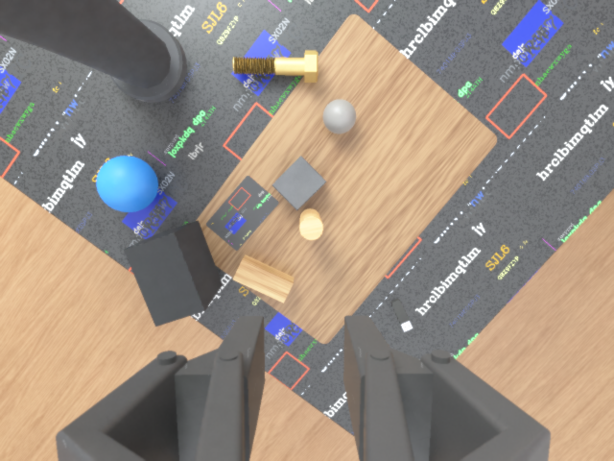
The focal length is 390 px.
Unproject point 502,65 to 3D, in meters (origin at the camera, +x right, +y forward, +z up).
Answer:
(0.240, 0.474, 0.202)

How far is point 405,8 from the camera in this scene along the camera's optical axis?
18.21 inches

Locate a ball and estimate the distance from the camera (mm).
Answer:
(339,116), 444 mm

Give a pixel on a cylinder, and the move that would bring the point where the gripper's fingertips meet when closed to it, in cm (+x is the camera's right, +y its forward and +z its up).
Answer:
(311, 225), offset (0.6, 29.0, 4.6)

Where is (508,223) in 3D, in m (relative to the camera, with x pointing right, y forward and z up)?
(0.265, 0.507, 0.009)

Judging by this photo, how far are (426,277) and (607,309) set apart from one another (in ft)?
3.58

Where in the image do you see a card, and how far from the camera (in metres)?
(242, 212), 0.499 metres

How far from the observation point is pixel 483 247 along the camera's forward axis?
0.51 m

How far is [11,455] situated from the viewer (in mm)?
1294

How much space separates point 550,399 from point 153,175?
4.693 ft

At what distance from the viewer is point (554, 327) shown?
124.0 cm

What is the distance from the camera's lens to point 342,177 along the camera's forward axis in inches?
19.46

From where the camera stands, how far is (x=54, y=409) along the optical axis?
126.8 cm

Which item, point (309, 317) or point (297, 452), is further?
point (297, 452)

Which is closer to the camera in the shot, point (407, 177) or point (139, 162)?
point (139, 162)

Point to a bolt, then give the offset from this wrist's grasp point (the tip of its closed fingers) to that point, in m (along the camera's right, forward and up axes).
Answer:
(280, 65), offset (-0.030, 0.318, 0.231)

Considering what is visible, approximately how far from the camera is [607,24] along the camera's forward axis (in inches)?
18.42

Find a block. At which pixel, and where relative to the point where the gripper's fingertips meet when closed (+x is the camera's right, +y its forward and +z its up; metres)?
(298, 182), offset (-0.009, 0.329, 0.096)

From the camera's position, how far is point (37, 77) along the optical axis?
1.545ft

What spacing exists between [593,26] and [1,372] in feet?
5.56

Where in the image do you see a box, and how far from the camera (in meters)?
(175, 273), 0.413 meters

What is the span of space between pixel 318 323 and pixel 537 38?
1.475ft

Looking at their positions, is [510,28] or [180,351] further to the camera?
[180,351]
